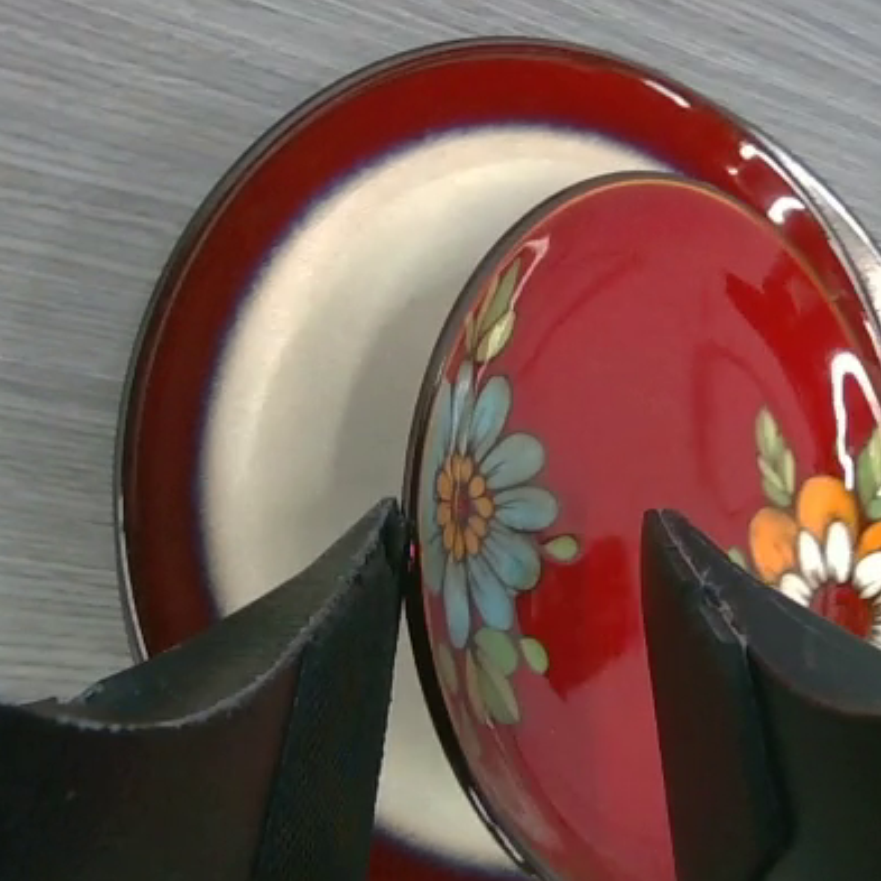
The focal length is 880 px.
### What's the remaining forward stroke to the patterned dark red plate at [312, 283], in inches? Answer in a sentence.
For the fingertips to be even with the patterned dark red plate at [312, 283], the arm must advance 2.3 in.

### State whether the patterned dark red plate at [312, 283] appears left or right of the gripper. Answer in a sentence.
The lateral correction needed for the patterned dark red plate at [312, 283] is to the left.

